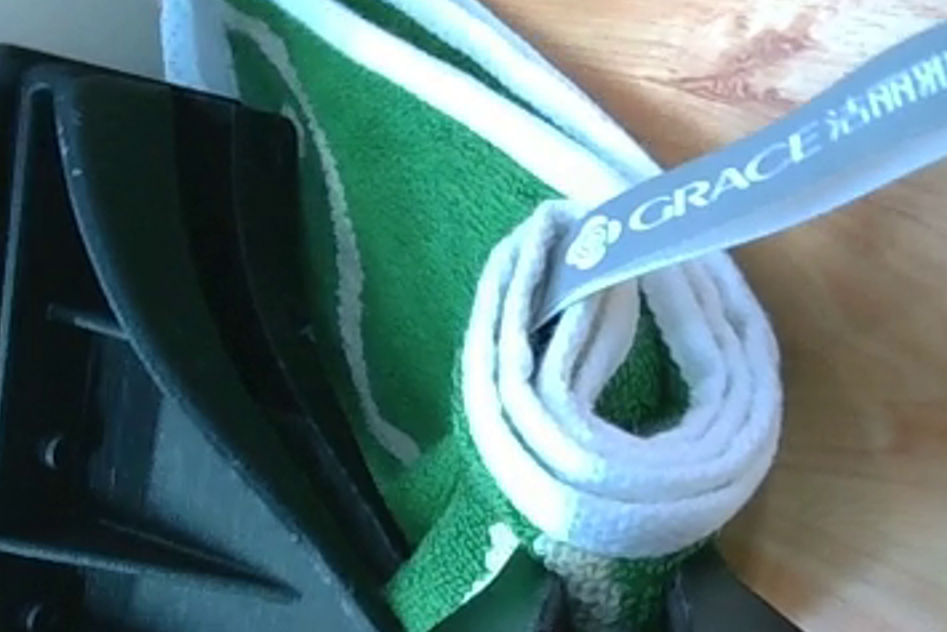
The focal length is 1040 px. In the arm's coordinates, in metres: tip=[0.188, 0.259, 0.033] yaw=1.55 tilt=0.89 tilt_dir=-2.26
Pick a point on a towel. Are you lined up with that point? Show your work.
Towel: pixel (596, 444)
Where the gripper would land if lowered vertically: (725, 488)
Offset right in the picture ≈ 0.013 m (measured parallel to the ground, though from here the point appears left of the landing spot)
Offset up in the picture ≈ 0.024 m
Picture right, in the arm's axes = (cos(yaw), sin(yaw)) = (cos(1.55), sin(1.55)) = (0.021, 1.000)
Picture up, in the arm's axes = (-sin(yaw), cos(yaw)) = (-1.000, 0.021)
Move = offset right × picture right + offset up × picture up = 0.013 × (0.021, 1.000) + 0.024 × (-1.000, 0.021) = (-0.024, 0.014) m
New position = tip + move = (0.188, 0.259) + (-0.024, 0.014) = (0.164, 0.273) m
Distance to move = √((-0.024)² + 0.014²) = 0.028 m
Lined up (within 0.02 m)? 0.028 ≥ 0.02, so no
